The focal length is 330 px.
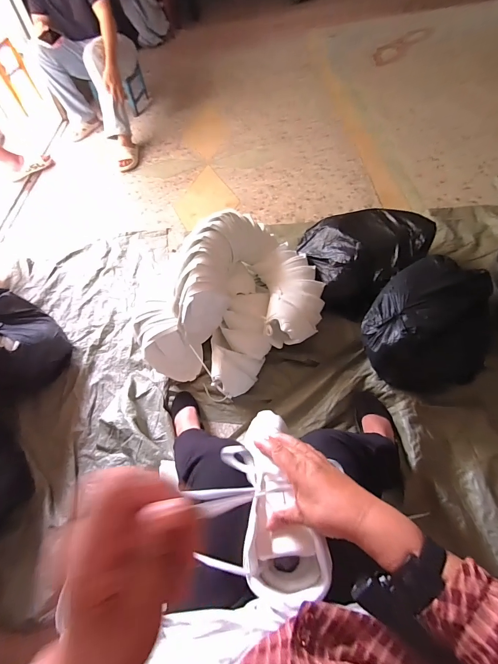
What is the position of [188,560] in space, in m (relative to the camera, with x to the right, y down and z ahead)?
(-0.034, 0.125, 0.187)

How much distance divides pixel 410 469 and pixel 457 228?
1.059 meters

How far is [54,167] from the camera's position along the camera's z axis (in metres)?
1.917

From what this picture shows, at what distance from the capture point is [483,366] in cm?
101.3

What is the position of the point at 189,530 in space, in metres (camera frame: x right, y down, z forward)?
(-0.034, 0.111, 0.190)

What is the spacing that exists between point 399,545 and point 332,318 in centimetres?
88.4

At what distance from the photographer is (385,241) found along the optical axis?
113.9cm

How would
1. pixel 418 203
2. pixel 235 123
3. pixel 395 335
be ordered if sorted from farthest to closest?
pixel 235 123
pixel 418 203
pixel 395 335

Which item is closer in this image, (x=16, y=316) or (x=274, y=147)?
(x=16, y=316)

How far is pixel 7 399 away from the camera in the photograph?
3.082ft

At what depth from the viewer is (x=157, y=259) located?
1.410 m

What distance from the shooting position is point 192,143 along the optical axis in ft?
6.521

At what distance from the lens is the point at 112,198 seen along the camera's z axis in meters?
1.681

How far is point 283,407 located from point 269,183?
118.5 centimetres

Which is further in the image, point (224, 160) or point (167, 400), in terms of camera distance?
point (224, 160)

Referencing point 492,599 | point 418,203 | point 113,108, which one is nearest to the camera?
point 492,599

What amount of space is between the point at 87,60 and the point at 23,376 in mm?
1797

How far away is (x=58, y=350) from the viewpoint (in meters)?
1.080

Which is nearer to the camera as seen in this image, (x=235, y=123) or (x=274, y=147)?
(x=274, y=147)

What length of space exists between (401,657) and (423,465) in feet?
1.858

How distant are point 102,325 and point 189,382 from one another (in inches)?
17.64

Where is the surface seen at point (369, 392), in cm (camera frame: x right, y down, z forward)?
(35.1, 17.5, 101.4)

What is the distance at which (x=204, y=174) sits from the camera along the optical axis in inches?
69.00
